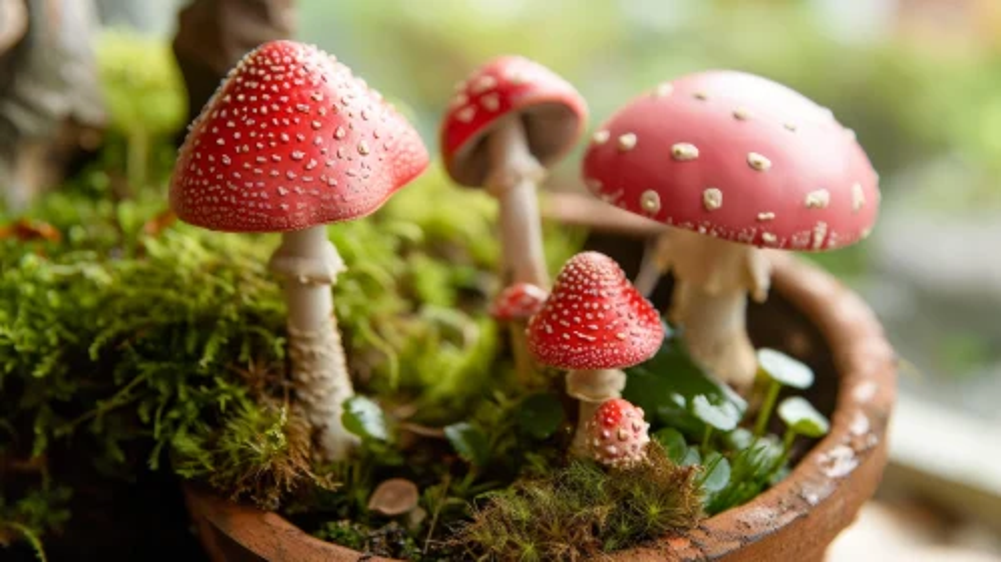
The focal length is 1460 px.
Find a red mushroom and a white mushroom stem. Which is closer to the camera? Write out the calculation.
Red mushroom: at (295, 189), depth: about 34.1 cm
White mushroom stem: at (315, 336), depth: about 39.3 cm
Comparison: 34.1 < 39.3
Answer: red mushroom
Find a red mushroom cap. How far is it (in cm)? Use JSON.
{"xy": [737, 163], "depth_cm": 37.0}
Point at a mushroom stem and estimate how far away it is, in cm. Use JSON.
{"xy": [518, 221], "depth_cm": 43.8}
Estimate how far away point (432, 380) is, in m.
0.453
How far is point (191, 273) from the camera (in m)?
0.418
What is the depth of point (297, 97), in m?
0.352
